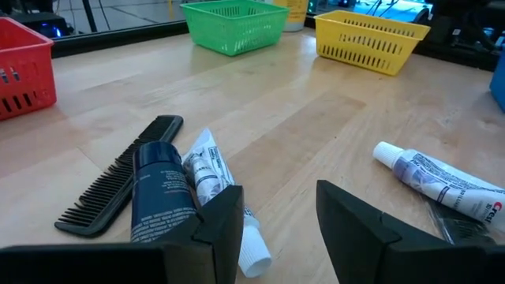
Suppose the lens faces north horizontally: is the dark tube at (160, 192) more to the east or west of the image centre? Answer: West
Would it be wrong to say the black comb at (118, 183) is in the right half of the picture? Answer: Yes
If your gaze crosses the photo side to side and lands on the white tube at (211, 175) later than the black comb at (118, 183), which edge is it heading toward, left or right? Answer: Right
